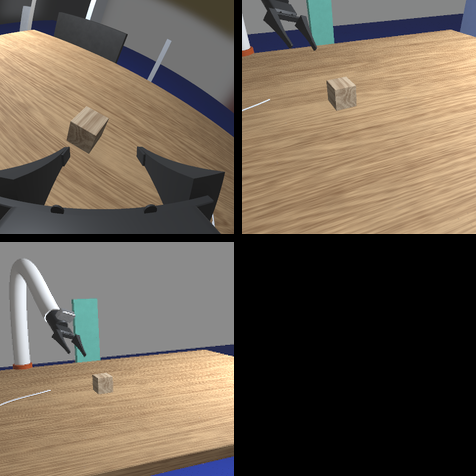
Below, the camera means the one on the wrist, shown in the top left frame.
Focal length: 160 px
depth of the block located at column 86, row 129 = 0.258 m.
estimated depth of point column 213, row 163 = 0.406 m.
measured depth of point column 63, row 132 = 0.301 m.
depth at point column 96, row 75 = 0.546 m.
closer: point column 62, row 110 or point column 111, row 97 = Point column 62, row 110.
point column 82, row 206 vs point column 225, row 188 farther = Point column 225, row 188.
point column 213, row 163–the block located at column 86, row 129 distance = 0.402 m.
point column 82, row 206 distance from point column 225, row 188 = 0.398 m.
